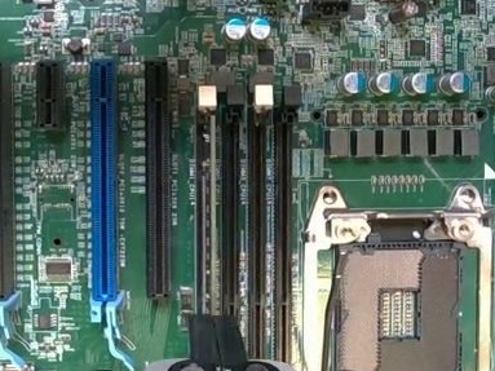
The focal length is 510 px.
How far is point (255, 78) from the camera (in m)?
0.20
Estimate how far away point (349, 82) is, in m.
0.19
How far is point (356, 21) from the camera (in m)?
0.20
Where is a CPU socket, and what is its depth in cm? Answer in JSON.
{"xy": [397, 309], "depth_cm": 20.2}
